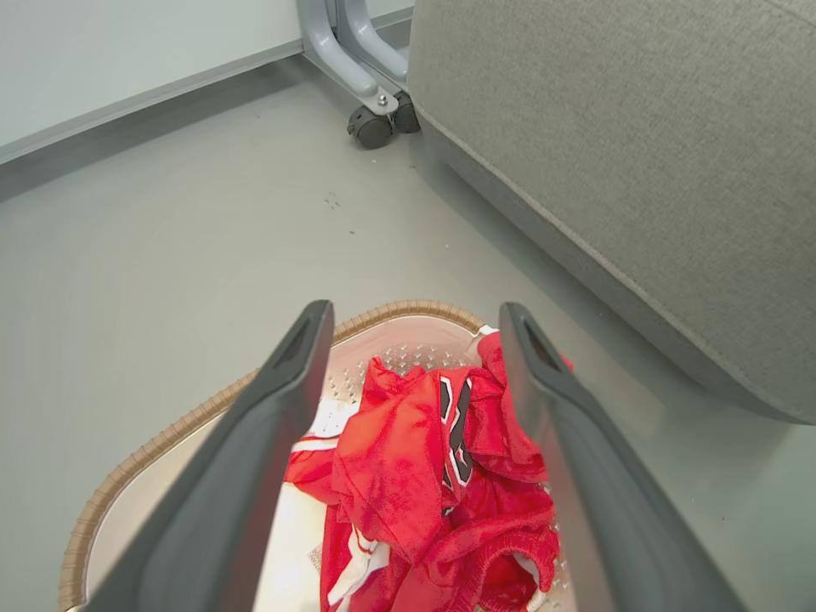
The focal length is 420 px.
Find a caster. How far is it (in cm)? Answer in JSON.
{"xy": [367, 126], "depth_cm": 58.9}
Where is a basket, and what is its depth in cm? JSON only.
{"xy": [421, 332], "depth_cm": 32.6}
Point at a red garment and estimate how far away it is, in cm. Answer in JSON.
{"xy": [427, 474], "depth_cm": 28.0}
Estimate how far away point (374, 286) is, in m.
0.495
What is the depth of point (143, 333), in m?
0.449
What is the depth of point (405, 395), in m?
0.308
